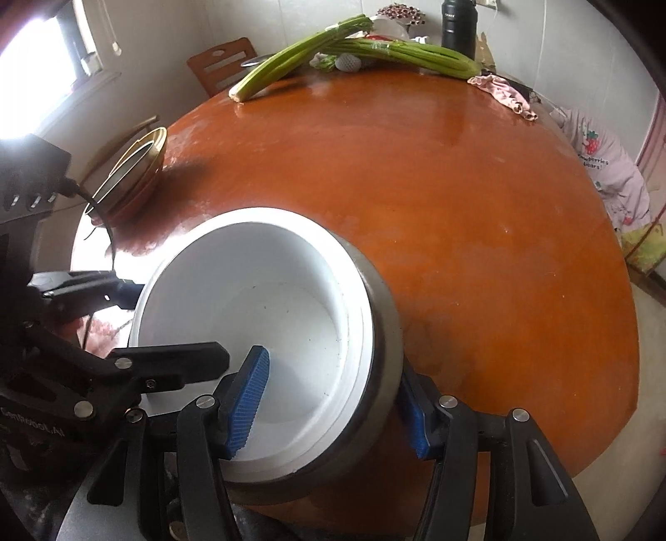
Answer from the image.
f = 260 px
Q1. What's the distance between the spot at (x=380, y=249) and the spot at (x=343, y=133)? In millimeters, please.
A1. 184

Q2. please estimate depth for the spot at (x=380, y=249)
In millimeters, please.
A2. 180

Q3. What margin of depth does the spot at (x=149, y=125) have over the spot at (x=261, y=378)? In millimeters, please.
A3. 604

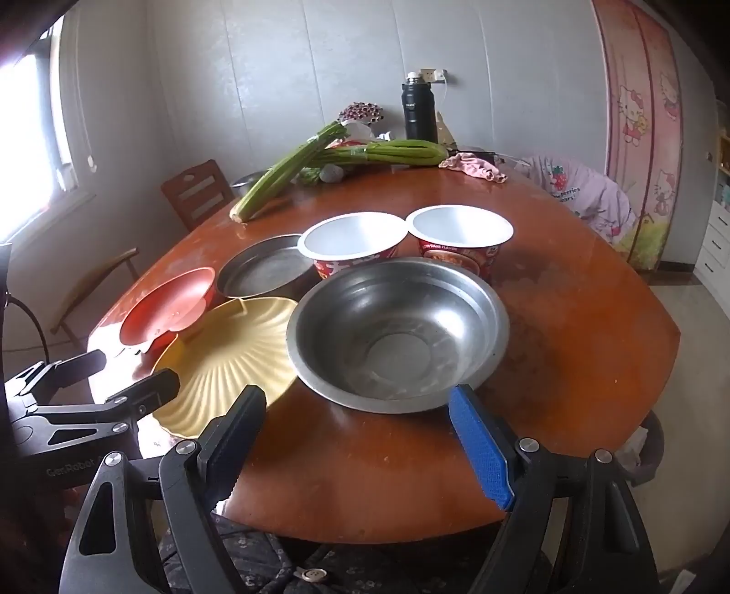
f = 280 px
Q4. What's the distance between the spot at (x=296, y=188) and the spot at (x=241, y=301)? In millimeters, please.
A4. 539

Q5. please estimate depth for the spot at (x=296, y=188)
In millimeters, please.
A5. 686

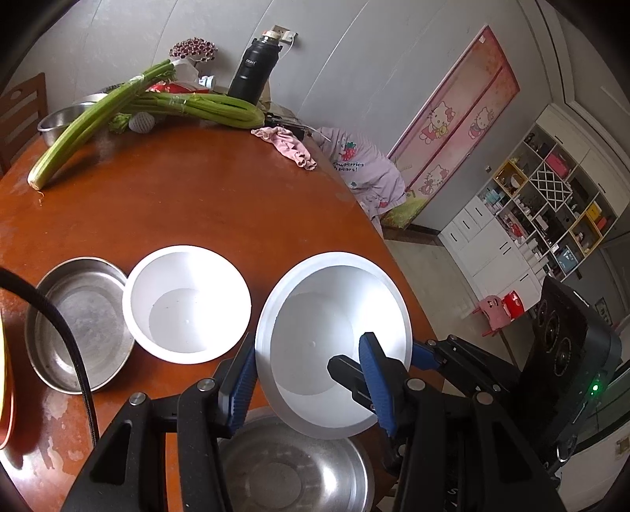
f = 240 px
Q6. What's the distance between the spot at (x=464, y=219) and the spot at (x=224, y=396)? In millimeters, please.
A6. 3225

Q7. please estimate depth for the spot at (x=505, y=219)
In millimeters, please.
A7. 2227

